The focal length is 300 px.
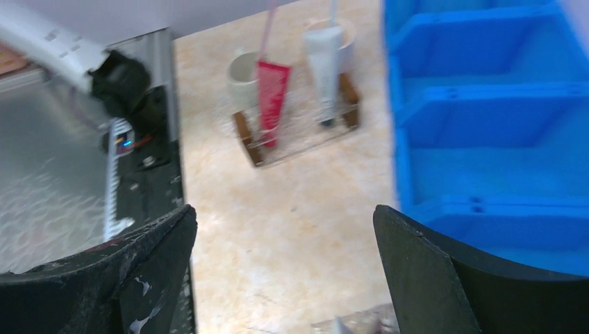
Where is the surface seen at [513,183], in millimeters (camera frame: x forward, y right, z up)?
(418, 308, -20)

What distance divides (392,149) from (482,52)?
218 millimetres

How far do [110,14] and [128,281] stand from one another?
802 mm

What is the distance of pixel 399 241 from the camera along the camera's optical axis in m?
0.12

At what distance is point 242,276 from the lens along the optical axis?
1.358 ft

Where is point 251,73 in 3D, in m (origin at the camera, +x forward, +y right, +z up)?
(0.524, -0.075, 0.167)

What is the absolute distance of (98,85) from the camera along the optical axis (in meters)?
0.44

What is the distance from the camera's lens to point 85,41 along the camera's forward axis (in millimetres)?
442

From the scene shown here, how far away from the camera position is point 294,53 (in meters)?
0.62

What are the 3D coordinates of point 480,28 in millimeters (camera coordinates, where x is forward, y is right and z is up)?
(447, 279, 212)

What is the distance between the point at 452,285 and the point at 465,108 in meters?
0.37

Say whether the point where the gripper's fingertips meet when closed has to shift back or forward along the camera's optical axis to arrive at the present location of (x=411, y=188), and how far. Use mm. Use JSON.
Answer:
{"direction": "forward", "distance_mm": 232}

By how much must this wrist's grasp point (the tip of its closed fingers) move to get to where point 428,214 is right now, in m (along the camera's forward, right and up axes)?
(0.178, 0.151, -0.029)

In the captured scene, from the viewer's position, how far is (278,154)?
498mm

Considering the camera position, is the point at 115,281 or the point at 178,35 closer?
the point at 115,281

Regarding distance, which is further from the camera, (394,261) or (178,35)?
(178,35)

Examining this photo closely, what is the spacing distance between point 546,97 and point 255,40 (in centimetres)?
53.6

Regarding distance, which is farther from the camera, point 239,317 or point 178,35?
point 178,35

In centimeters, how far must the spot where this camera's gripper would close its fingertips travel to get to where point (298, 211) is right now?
30.3

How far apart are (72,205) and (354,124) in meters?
0.50

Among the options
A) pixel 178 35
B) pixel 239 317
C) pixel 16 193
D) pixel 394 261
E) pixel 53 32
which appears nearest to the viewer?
pixel 394 261

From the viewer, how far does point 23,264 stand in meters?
0.47

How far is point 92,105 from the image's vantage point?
2.073ft

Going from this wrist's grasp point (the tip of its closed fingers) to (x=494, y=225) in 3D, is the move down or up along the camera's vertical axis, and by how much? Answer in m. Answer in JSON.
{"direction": "down", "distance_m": 0.040}

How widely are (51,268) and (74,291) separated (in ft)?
0.05

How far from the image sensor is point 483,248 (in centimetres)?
38.0

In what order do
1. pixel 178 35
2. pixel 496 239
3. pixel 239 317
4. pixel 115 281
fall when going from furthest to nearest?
pixel 178 35 → pixel 239 317 → pixel 496 239 → pixel 115 281
